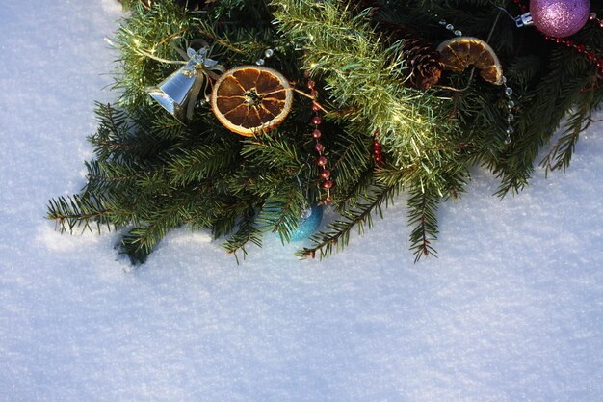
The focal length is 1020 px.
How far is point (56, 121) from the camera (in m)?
0.977
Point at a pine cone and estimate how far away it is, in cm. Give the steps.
Location: (421, 63)
Edge pixels: (408, 35), (431, 87)
Size in the image = sqrt((431 - 408)^2 + (87 - 35)^2) = 57 px
Real size ≈ 4.6 cm
Distance from the camera = focal length * real size / size in the image = 1020 * 4.6 / 57 = 82.3 cm
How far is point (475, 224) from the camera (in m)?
0.919
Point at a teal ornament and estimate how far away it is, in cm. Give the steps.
Location: (308, 223)
Edge pixels: (295, 240), (321, 205)
Size in the image = sqrt((321 - 295)^2 + (240 - 205)^2) = 44 px
Real size ≈ 3.9 cm
Distance from the camera = focal length * real size / size in the image = 1020 * 3.9 / 44 = 90.4 cm
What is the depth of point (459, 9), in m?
0.924
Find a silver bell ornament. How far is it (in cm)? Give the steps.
Location: (187, 84)
Edge pixels: (164, 108), (211, 59)
Size in the image = sqrt((211 - 164)^2 + (108 - 59)^2) = 68 px
Real size ≈ 5.8 cm
Distance from the camera = focal length * real size / size in the image = 1020 * 5.8 / 68 = 87.0 cm
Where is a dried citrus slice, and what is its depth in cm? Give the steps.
Location: (251, 99)
Edge pixels: (212, 102), (292, 95)
Size in the image = sqrt((292 - 212)^2 + (102 - 95)^2) = 80 px
Real size ≈ 6.7 cm
Distance from the camera = focal length * real size / size in the image = 1020 * 6.7 / 80 = 85.4 cm
